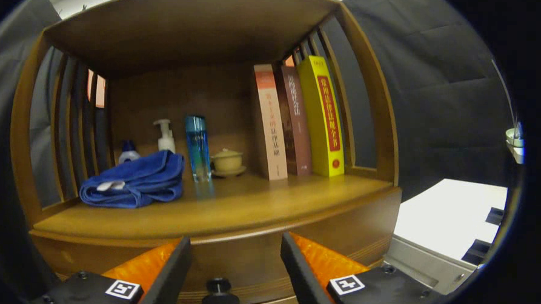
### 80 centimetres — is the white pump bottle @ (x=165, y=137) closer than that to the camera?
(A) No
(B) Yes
(B)

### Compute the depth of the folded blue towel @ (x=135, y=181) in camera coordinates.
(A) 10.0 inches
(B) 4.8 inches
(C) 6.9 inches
(A)

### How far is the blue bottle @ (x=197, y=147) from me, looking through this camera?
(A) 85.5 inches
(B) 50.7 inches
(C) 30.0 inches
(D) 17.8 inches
(D)

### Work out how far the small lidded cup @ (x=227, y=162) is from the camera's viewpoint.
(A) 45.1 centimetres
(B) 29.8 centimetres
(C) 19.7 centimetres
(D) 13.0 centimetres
(A)

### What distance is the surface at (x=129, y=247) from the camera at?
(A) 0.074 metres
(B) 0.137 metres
(B)

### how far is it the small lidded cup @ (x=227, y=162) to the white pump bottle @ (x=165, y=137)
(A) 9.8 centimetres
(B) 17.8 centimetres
(B)

